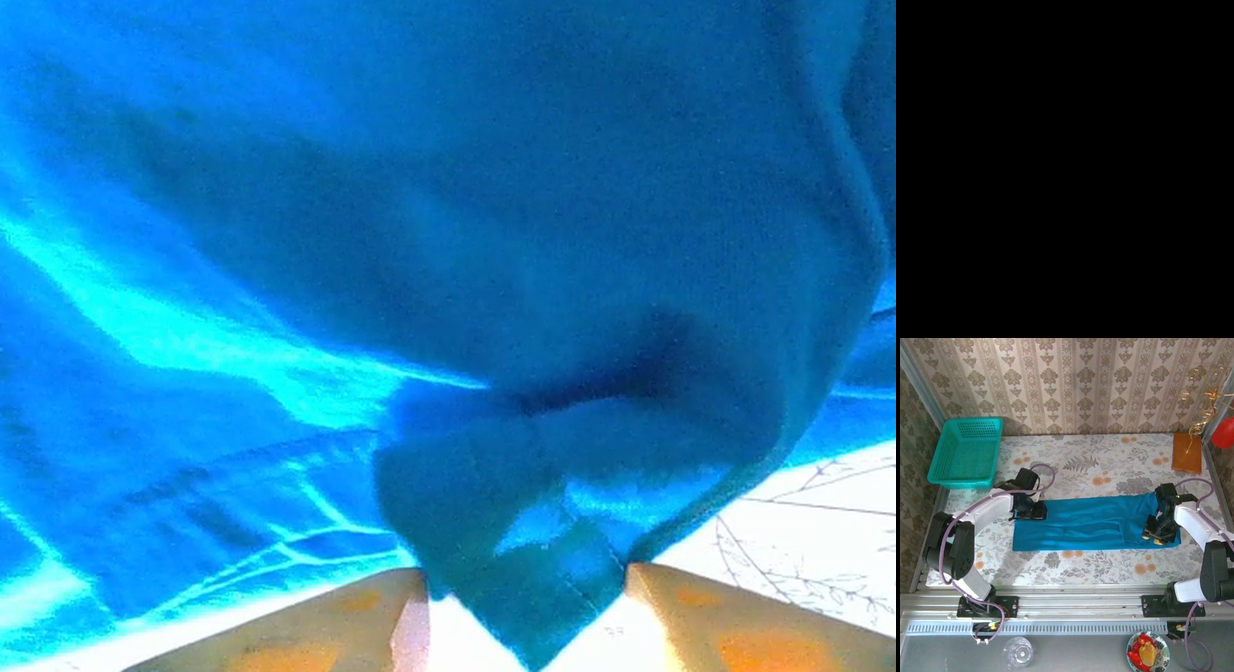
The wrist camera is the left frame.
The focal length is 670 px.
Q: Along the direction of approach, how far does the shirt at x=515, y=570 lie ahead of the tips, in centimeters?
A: 1.3 cm
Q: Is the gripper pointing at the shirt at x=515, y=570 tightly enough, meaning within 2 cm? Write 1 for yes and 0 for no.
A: 1
